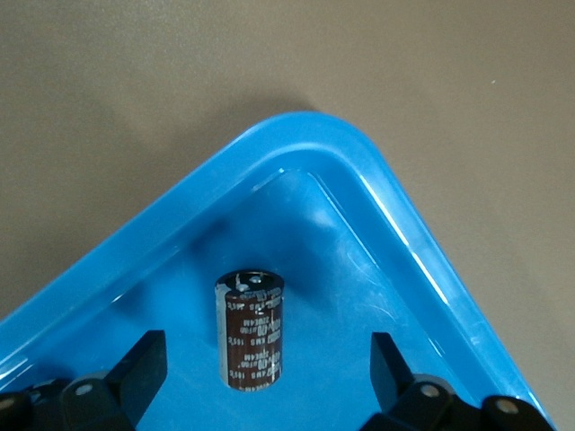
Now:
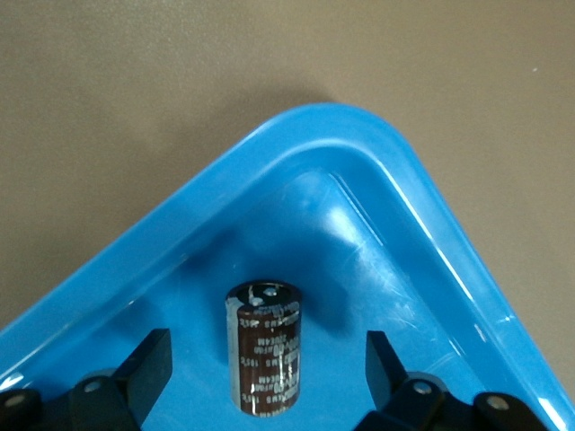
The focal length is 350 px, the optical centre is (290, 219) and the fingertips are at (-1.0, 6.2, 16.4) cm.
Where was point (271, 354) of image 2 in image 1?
[255, 333]
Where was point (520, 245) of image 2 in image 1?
[483, 239]
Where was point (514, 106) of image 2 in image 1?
[475, 114]
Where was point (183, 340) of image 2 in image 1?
[176, 323]
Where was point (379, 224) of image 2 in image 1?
[355, 220]
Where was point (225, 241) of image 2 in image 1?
[215, 233]
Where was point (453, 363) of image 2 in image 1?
[425, 349]
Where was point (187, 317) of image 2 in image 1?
[180, 301]
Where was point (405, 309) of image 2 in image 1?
[379, 296]
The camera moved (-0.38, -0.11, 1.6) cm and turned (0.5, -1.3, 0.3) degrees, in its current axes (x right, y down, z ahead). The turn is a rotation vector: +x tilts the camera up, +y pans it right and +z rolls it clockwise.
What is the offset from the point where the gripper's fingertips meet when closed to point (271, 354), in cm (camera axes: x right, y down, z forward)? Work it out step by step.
In image 1: (255, 333)
Lens distortion: small
With the camera's turn undone = (255, 333) rotated by (-0.5, 1.3, -0.3) degrees = (264, 336)
Parallax in y = 336 − 354 = -18 px
Pixels from centre = 336 − 219 = 117 px
Depth = (focal length × move down − pixels from centre × move ahead) ÷ parallax = (350 × (-0.11) − 117 × 1.6) ÷ (-18) = (-38.5 − 187.2) ÷ (-18) = -225.7 ÷ (-18) = 12.5 cm
Right of the camera = (x − centre x) × depth ÷ focal length = (271 − 290) × 12.5 ÷ 350 = -0.7 cm
Down from the camera = (y − centre y) × depth ÷ focal length = (354 − 219) × 12.5 ÷ 350 = 4.8 cm
Offset = (right, down, depth) − fingertips = (-0.7, 4.8, 12.5) − (-1.0, 6.2, 16.4) = (0.3, -1.4, -3.9) cm
Between the fingers? maybe
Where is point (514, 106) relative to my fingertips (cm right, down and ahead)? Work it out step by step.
In image 1: (475, 114)
Lens distortion: small
With the camera's turn undone = (475, 114) rotated by (-0.5, 1.3, -0.3) degrees = (484, 115)
Parallax in x = 484 − 514 = -30 px
Pixels from centre = 484 − 290 = 194 px
Depth = (focal length × move right − pixels from centre × move ahead) ÷ parallax = (350 × (-0.38) − 194 × 1.6) ÷ (-30) = (-133 − 310.4) ÷ (-30) = -443.4 ÷ (-30) = 14.8 cm
Right of the camera ≈ 9.6 cm
Down from the camera ≈ -4.9 cm
Offset = (right, down, depth) − fingertips = (9.6, -4.9, 14.8) − (-1.0, 6.2, 16.4) = (10.6, -11.1, -1.6) cm
Between the fingers? no
